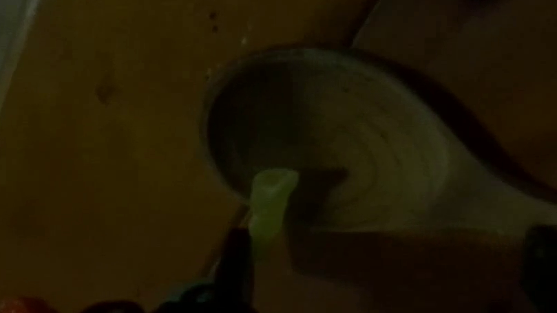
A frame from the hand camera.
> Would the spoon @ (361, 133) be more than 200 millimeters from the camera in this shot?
no
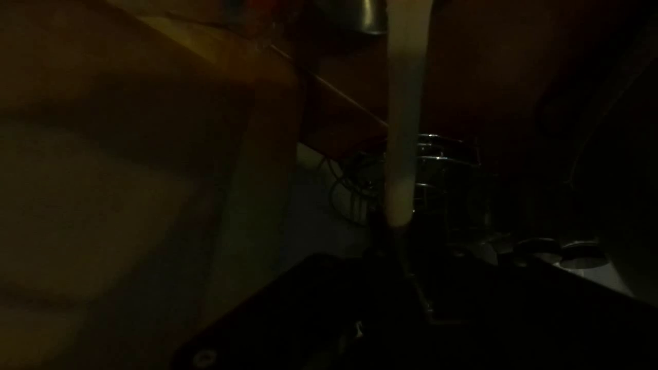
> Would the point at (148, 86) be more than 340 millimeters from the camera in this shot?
no
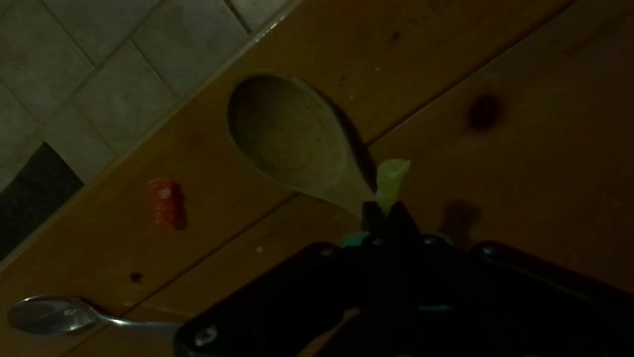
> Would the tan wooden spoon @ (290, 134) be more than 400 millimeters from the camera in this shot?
no
